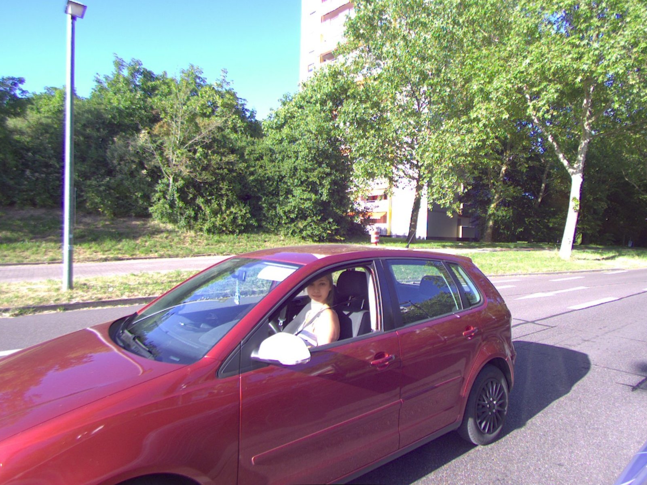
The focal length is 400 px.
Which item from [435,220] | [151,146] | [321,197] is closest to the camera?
[151,146]

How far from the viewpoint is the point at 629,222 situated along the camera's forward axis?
49.2 metres

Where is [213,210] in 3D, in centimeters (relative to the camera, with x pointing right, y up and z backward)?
(-553, 156, -2054)

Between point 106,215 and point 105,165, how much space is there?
3.50 metres

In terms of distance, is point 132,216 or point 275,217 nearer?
point 132,216

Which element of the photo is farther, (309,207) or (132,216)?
(309,207)

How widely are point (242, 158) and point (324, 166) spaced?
4.62 m

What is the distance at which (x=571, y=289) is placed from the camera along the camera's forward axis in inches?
465

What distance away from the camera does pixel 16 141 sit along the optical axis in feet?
63.1

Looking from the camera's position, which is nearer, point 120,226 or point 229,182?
point 120,226

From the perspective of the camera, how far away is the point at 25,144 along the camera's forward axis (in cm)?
1909

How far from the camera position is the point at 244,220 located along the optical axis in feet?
69.0

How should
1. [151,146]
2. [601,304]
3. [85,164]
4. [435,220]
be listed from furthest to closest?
1. [435,220]
2. [151,146]
3. [85,164]
4. [601,304]

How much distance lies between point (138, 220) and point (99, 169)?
3166 mm

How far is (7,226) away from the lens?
16.4 meters

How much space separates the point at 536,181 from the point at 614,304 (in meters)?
33.2

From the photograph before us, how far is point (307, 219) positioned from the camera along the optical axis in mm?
22136

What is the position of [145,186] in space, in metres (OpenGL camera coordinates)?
(-8.40, 2.54, -19.31)

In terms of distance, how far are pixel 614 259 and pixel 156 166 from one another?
27.2 metres

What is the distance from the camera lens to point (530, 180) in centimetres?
3924

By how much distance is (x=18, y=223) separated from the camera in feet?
55.2

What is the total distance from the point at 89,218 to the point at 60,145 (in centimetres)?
391

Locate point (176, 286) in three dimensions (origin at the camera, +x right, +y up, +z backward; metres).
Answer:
(-1.10, -0.32, -3.05)
